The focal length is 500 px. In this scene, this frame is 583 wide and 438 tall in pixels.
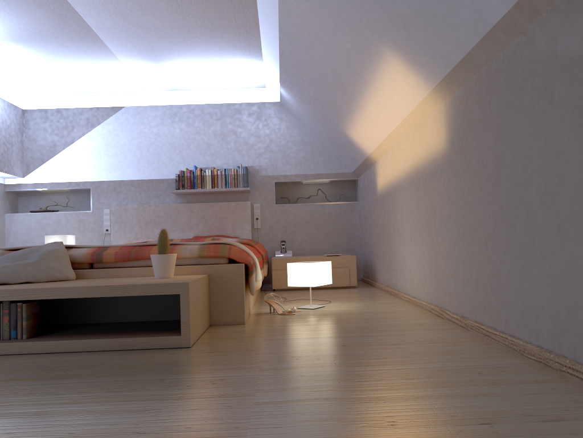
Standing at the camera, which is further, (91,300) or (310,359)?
(91,300)

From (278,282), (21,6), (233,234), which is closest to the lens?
(21,6)

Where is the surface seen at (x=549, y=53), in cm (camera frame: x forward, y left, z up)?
(175, -89, 57)

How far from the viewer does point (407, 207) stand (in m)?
3.79

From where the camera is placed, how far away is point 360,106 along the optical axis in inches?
159

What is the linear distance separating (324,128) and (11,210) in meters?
3.94

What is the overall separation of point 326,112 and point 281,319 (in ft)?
8.05

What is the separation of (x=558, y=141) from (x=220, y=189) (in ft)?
14.7

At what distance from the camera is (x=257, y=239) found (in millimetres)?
6063

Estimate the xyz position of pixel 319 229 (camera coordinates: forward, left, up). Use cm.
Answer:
(608, -34, -13)

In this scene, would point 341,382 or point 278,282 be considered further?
point 278,282

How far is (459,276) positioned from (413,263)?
965mm

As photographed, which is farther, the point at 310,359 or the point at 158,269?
the point at 158,269

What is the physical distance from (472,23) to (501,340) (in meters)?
1.35

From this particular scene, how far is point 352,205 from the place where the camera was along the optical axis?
6.11 meters

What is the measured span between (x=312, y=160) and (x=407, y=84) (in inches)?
122

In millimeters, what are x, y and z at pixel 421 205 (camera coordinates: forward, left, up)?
(3407, -878, 94)

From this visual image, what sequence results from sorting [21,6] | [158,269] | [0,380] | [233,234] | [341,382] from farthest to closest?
[233,234], [21,6], [158,269], [0,380], [341,382]

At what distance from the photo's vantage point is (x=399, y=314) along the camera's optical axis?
10.4 ft

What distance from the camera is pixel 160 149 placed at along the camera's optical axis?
6.10 meters

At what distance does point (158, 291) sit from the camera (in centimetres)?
238

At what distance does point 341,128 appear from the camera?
4936mm

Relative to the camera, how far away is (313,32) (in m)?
3.57
